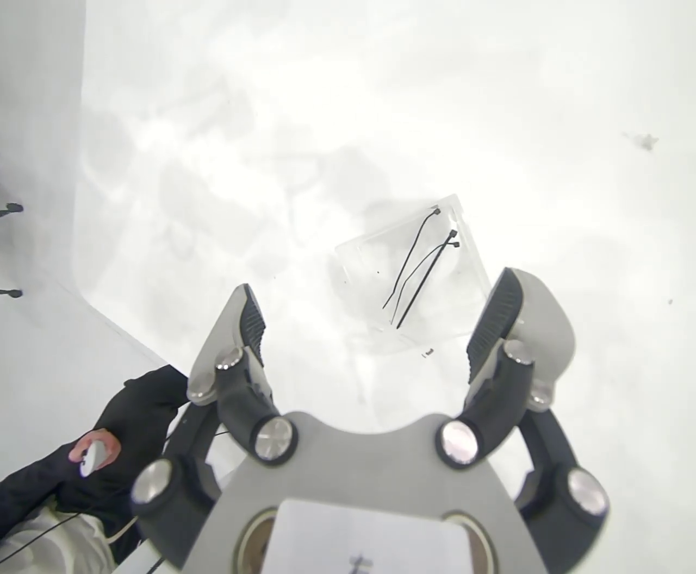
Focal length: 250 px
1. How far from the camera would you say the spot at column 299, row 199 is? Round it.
Maybe 0.23m.
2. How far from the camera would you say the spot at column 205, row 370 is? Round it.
Maybe 0.08m.
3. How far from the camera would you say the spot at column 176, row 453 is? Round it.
Maybe 0.07m.
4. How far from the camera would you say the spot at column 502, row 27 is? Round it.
Maybe 0.16m.
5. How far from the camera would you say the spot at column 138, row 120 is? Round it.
Maybe 0.26m.
